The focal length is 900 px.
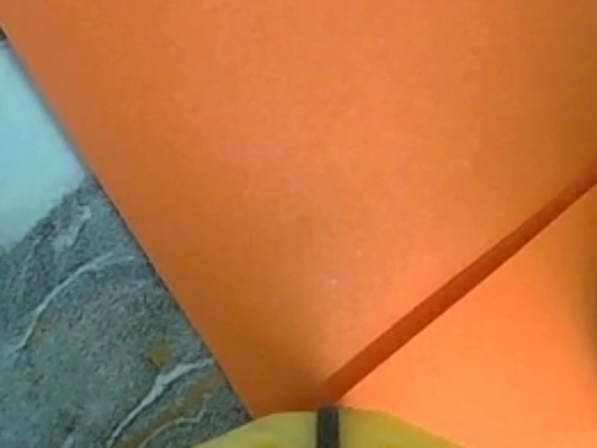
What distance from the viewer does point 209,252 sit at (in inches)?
3.59

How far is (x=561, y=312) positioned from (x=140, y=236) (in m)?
0.051

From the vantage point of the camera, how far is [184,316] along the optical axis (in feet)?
0.301

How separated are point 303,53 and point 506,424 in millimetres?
50

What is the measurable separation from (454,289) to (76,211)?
0.043 meters

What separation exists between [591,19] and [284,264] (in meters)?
0.047

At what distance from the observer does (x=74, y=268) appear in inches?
3.42

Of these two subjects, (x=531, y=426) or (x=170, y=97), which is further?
(x=531, y=426)

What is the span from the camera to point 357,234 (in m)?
0.097

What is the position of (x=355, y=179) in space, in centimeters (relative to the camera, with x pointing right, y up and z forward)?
(0.6, 0.5, 9.6)

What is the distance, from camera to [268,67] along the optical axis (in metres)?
0.091

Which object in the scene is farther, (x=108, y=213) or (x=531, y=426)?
(x=531, y=426)

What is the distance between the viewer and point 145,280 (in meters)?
0.090

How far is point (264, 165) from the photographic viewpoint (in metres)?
0.092

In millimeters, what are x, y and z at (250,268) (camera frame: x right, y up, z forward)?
(-5, -4, 93)

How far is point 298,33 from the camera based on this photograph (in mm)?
91

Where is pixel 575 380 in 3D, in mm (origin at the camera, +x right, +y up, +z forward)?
(33, -19, 109)

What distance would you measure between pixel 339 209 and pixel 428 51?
0.065 ft

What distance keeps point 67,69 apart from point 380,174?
3.5 centimetres

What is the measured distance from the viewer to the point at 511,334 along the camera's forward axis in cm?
10.5
